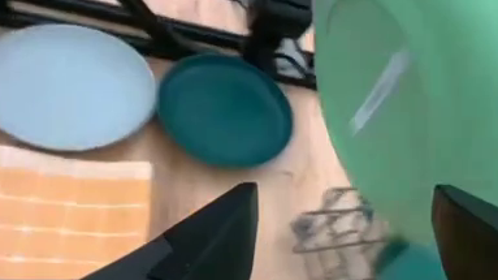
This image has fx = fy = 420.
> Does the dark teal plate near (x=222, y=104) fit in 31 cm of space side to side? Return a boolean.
True
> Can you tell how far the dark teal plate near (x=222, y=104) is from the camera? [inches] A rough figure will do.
About 24 in.
